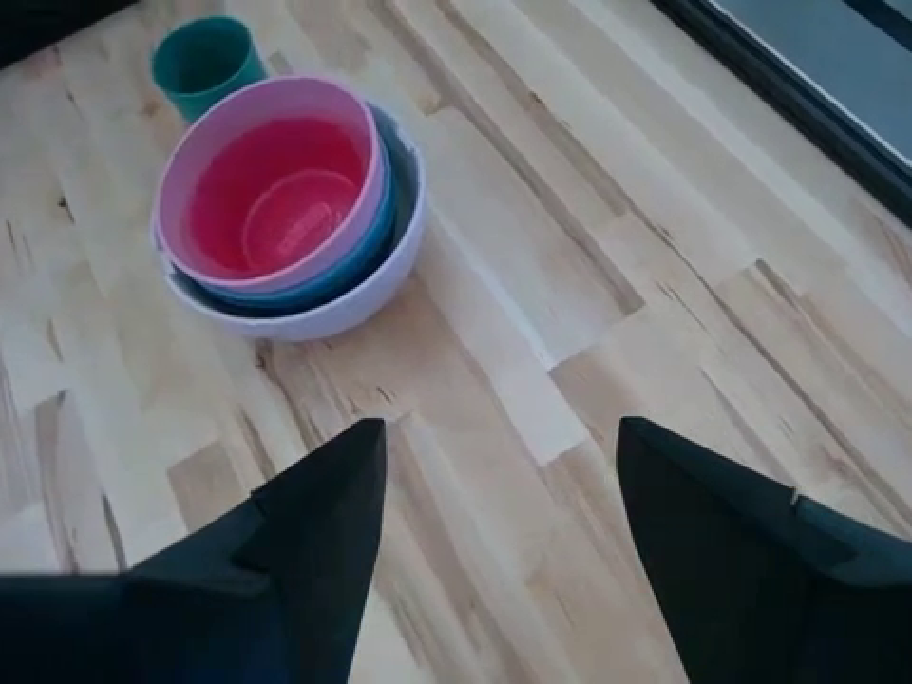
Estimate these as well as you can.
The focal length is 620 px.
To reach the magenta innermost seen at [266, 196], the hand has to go left.
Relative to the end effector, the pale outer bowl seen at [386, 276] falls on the left.
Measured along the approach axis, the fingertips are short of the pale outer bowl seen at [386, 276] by 11 inches.
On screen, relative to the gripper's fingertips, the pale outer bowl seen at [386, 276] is higher.
